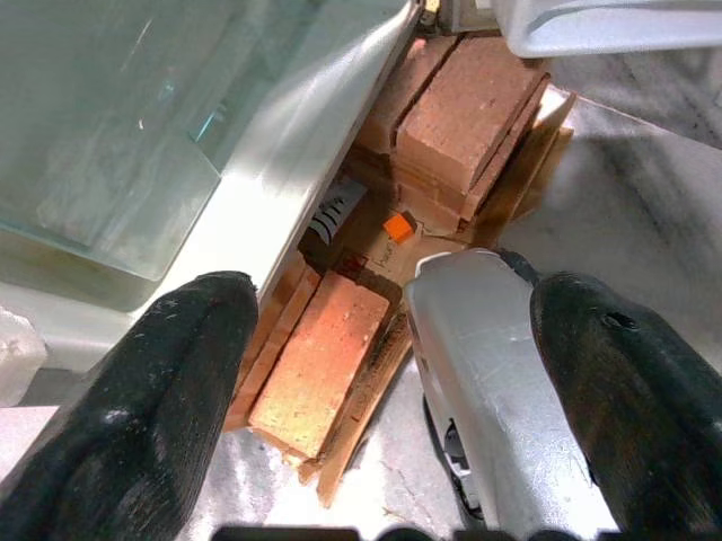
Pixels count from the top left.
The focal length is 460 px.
what's the real distance the spot at pixel <348, 405> to the spot at pixel <545, 220>
Use metres. Answer: Around 0.36 m
distance camera the spot at pixel <614, 471>
Use metres. Answer: Around 0.07 m
Say the depth of the spot at pixel <679, 95>. Use metres. Answer: Around 0.66 m
Which object, the spot at pixel <672, 133> or the spot at pixel <122, 138>, has more distance to the camera? Answer: The spot at pixel <672, 133>
Work out how far the spot at pixel <545, 220> is from the camera's viewpoint. Use metres. Answer: Around 0.63 m
What's the distance between the spot at pixel <679, 95> and the spot at pixel <474, 34>, in metres? Answer: Around 0.39 m
